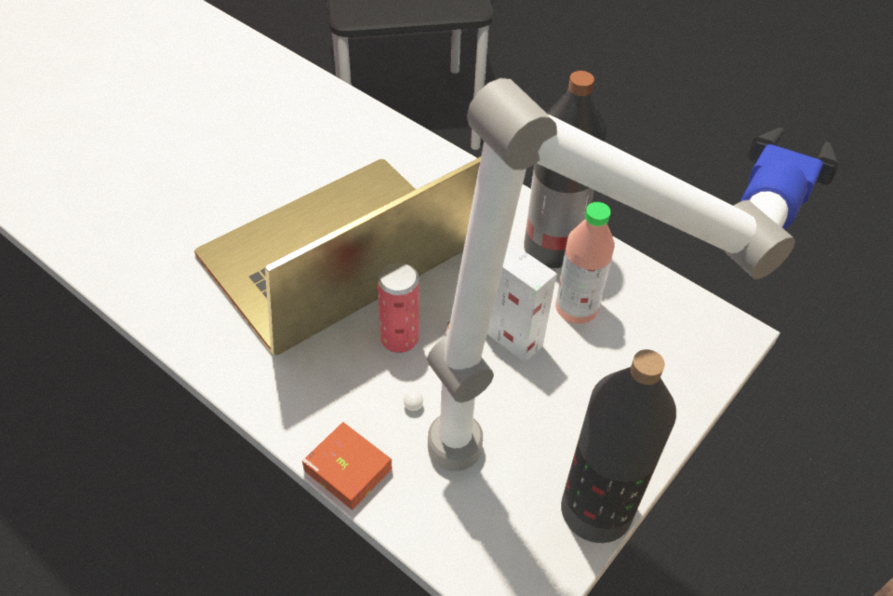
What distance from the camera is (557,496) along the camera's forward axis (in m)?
1.09

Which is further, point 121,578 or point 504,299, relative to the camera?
point 121,578

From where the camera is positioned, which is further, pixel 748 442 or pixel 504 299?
pixel 748 442

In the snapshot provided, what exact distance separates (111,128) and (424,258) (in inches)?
24.50

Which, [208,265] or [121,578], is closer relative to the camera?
[208,265]

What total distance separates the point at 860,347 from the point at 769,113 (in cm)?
92.9

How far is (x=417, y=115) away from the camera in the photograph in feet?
9.21

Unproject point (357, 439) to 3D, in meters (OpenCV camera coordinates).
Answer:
(-0.110, 0.175, 1.101)

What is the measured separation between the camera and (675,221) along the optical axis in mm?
813

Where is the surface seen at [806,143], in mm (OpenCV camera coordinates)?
(1124, -480, 2770)

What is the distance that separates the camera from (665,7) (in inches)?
126.82

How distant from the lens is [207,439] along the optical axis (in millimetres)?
2058

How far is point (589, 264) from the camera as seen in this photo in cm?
116.0

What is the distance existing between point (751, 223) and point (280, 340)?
0.62 m

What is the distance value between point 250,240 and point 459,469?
1.587 feet

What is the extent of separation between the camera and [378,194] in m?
1.40

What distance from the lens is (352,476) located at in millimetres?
1069
